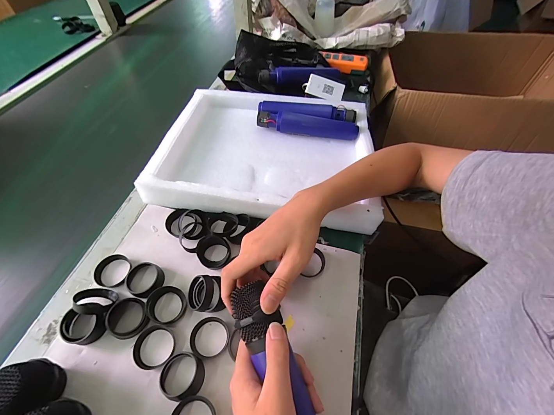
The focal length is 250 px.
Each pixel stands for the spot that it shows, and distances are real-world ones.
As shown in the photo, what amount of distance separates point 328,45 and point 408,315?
726 mm

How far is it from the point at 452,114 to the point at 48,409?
0.879 meters

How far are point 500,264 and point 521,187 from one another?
81 millimetres

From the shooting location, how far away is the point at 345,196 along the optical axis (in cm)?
31.6

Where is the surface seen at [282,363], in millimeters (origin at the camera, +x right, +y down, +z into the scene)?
(5, 133, 211)

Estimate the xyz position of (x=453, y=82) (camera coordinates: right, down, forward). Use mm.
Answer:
(650, -461, 907)

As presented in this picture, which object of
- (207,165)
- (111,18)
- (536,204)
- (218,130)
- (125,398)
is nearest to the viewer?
(536,204)

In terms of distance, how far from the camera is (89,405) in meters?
0.257

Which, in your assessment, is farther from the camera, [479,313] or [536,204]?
[479,313]

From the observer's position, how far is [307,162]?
441 millimetres

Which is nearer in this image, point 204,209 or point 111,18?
point 204,209

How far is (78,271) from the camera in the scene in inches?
13.34

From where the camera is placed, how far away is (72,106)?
0.633m

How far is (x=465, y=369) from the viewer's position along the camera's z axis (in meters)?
0.285

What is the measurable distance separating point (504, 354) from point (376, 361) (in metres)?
0.170

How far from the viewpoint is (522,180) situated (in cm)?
25.3

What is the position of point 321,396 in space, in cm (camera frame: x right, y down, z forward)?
(4.8, 20.1, 26.3)

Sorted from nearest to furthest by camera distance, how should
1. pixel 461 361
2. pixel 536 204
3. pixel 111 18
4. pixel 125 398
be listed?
pixel 536 204, pixel 125 398, pixel 461 361, pixel 111 18

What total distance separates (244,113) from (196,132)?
0.124m

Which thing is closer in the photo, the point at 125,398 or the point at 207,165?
the point at 125,398

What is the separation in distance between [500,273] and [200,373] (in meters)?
0.335

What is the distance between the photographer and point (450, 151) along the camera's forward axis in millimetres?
355

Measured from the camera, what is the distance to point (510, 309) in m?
0.253
